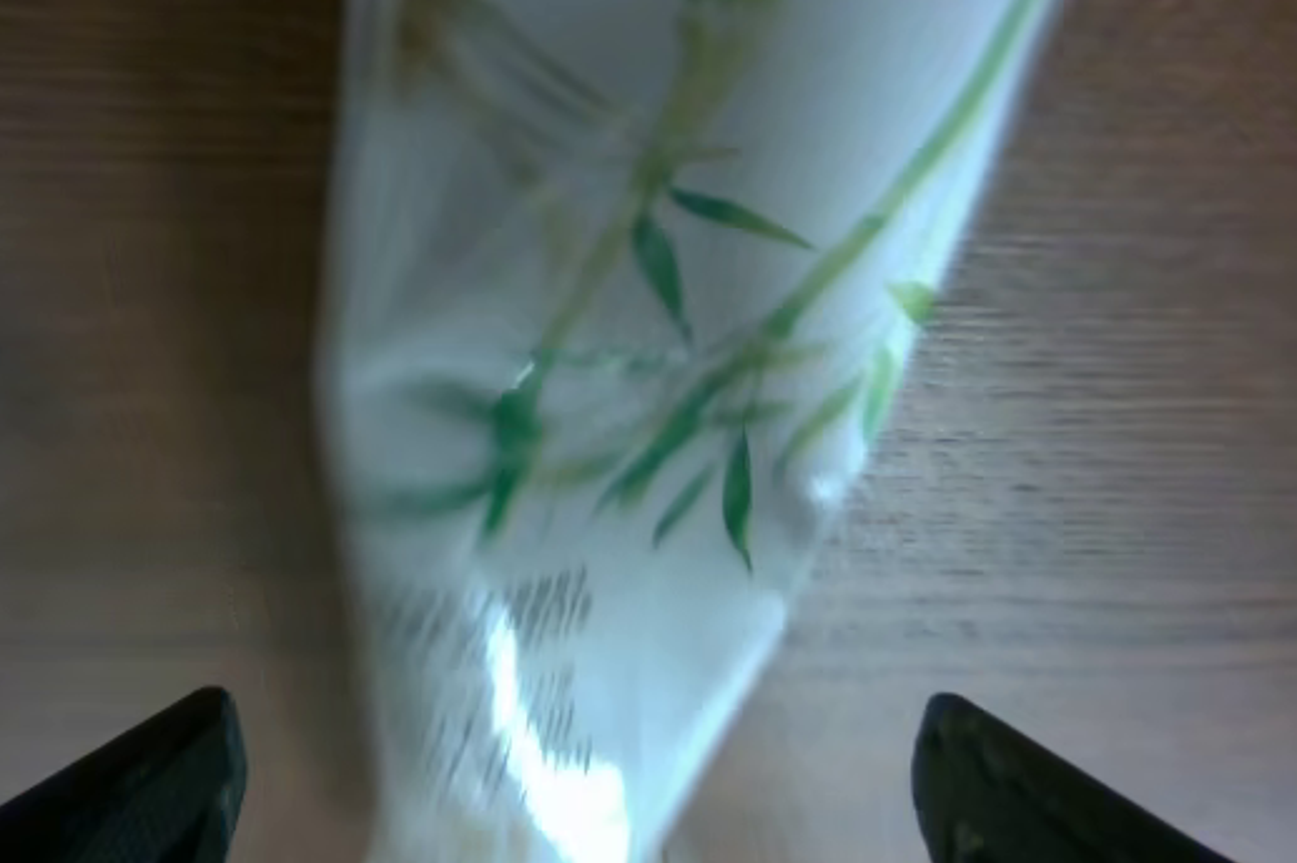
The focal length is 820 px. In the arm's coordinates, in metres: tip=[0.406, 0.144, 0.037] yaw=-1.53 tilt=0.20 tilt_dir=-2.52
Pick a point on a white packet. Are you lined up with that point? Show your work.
White packet: pixel (663, 171)
Going straight down, the gripper lands at: (544, 487)
Offset right in the picture ≈ 0.017 m
Offset up in the picture ≈ 0.051 m
Picture right, in the arm's axes = (cos(yaw), sin(yaw)) = (cos(-1.53), sin(-1.53)) = (0.041, -0.999)
Picture up, in the arm's axes = (-sin(yaw), cos(yaw)) = (0.999, 0.041)
Move = offset right · picture right + offset up · picture up = 0.017 · (0.041, -0.999) + 0.051 · (0.999, 0.041) = (0.052, -0.015) m
Target = tip + move = (0.406, 0.144) + (0.052, -0.015) = (0.458, 0.129) m
Length of the move = √(0.052² + (-0.015)²) = 0.054 m
Lined up (within 0.02 m)? 0.054 ≥ 0.02, so no
